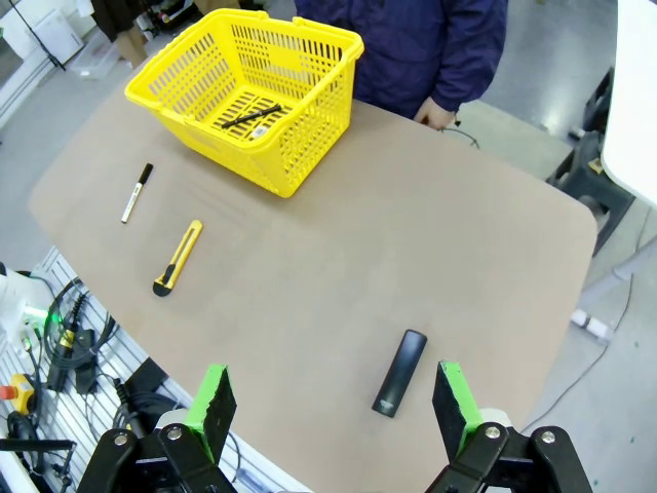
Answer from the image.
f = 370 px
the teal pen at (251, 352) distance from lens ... Teal pen not found.
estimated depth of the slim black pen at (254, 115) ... 690 millimetres.
